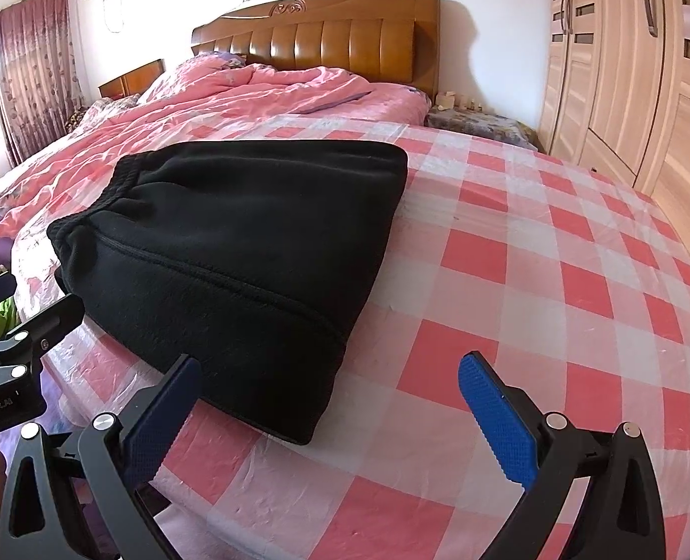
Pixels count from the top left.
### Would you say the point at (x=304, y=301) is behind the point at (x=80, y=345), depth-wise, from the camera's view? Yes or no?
no

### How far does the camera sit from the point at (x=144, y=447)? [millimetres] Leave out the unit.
60

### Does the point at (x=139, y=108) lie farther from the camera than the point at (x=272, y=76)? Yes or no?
no

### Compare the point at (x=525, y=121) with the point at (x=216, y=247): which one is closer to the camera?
point at (x=216, y=247)

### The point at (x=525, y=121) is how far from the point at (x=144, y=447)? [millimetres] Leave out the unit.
1952

